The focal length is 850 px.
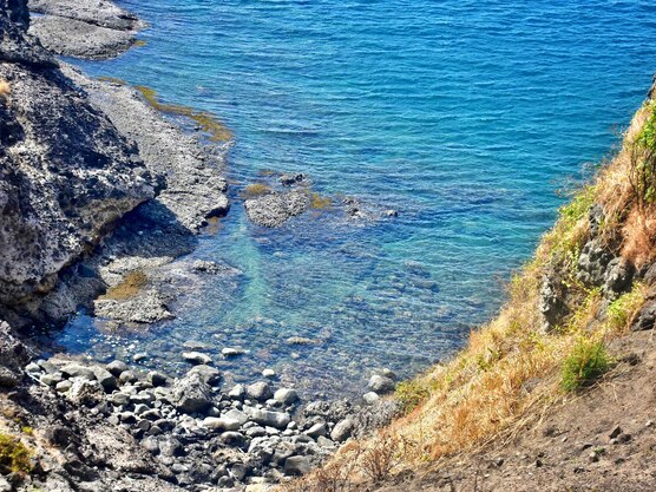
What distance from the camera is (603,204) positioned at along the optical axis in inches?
796

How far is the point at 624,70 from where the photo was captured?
59.3 m

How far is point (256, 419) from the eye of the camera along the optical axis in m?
26.1

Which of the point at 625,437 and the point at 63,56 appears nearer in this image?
the point at 625,437

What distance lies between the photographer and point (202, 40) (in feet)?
216

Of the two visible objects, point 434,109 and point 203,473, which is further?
point 434,109

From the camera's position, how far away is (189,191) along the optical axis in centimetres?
4184

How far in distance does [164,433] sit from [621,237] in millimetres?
14012

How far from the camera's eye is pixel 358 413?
85.9 feet

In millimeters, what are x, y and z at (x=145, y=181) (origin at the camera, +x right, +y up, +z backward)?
(-8517, 3032, -39669)

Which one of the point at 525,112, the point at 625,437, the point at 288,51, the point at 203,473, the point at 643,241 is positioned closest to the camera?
the point at 625,437

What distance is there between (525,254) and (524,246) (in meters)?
0.93

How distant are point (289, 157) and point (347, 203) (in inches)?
259

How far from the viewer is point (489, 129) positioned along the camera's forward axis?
51.7 m

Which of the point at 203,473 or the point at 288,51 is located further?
the point at 288,51

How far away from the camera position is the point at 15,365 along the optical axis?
20.6 m

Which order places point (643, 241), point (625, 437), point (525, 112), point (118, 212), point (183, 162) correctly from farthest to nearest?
1. point (525, 112)
2. point (183, 162)
3. point (118, 212)
4. point (643, 241)
5. point (625, 437)

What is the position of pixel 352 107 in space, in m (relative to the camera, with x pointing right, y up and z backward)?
(1.56, 8.92, -55.02)

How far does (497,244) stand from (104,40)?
121 feet

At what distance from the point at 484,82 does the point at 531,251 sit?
23.4m

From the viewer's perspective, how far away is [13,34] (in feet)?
139

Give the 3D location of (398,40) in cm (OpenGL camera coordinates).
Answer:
(547, 1599, -6631)

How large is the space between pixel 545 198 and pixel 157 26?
38.6 metres
